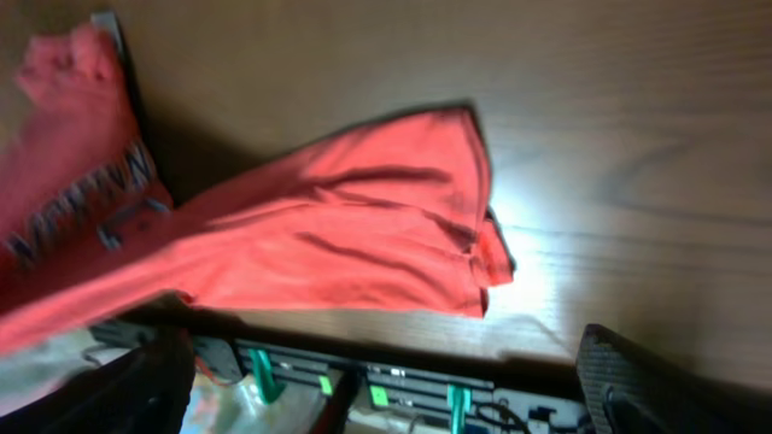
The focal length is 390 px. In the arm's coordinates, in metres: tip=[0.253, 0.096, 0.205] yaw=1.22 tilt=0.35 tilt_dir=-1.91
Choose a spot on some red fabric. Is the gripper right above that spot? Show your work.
Red fabric: pixel (352, 228)
Going straight down, the gripper lands at: (488, 144)
Error right in the image ≈ -0.107 m
Error up in the image ≈ -0.084 m
Image right, in the arm's axes = (cos(yaw), sin(yaw)) = (cos(1.22), sin(1.22)) = (0.344, 0.939)
Image up, in the arm's axes = (-sin(yaw), cos(yaw)) = (-0.939, 0.344)
Move = error right * image right + error up * image up = -0.107 * (0.344, 0.939) + (-0.084) * (-0.939, 0.344) = (0.042, -0.129) m
Target = tip + move = (0.253, 0.096) + (0.042, -0.129) = (0.295, -0.033) m
Distance to move = sqrt(0.042^2 + (-0.129)^2) = 0.136 m
Lined up (within 0.02 m)? 0.136 >= 0.02, so no
